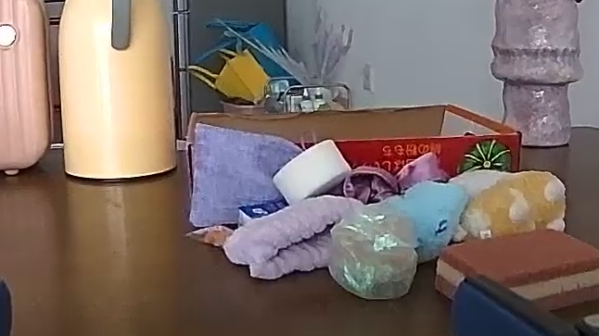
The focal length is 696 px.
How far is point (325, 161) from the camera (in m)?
0.553
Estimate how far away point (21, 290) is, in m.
0.475
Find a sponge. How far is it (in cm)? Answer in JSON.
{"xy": [522, 265], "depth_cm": 40.4}
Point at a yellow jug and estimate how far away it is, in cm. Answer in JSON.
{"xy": [114, 66], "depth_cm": 79.8}
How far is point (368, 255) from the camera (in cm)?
44.1
